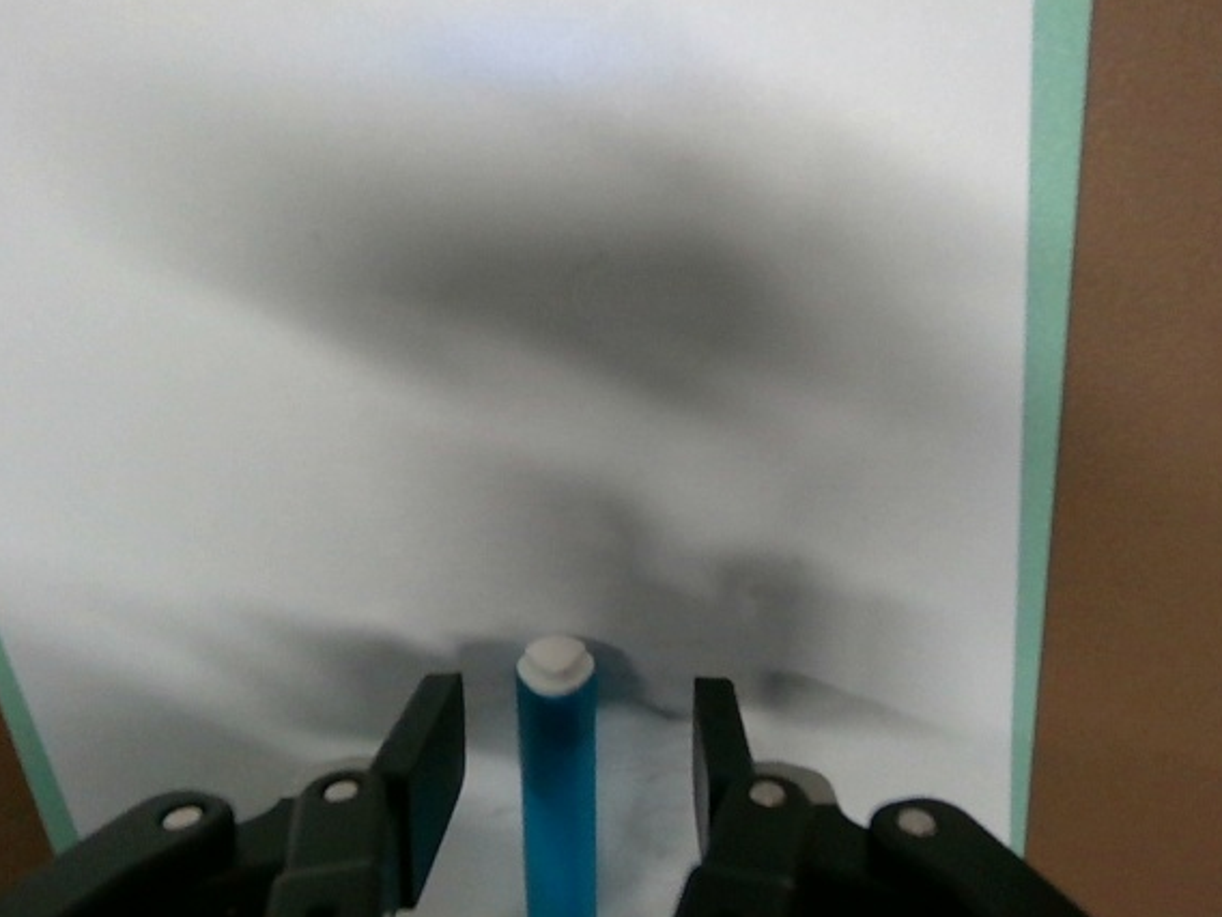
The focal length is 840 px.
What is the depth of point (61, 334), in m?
0.154
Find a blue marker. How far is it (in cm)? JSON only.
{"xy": [553, 786], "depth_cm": 16.7}
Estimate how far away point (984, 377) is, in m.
0.153
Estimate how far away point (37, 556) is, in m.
0.168
